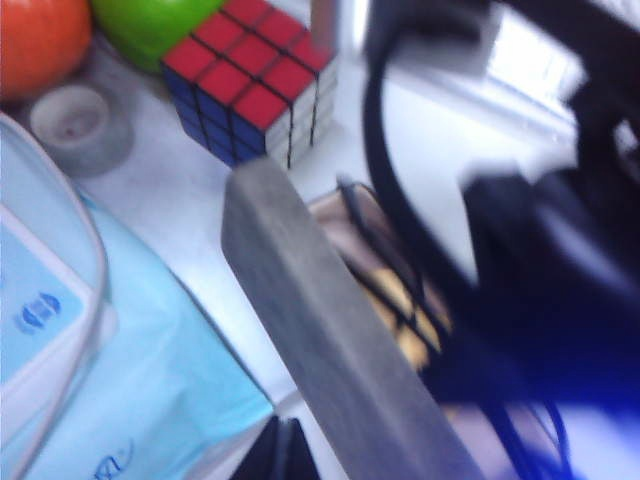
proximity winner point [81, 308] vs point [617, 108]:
Point [617, 108].
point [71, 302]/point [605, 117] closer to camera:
Point [605, 117].
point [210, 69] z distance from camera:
8 inches.
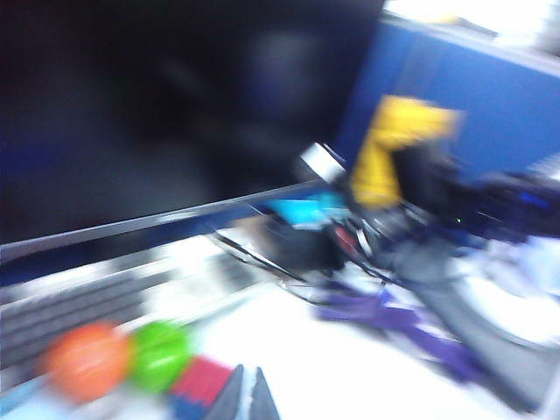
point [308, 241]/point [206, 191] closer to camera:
Point [308, 241].
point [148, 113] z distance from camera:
15 inches.
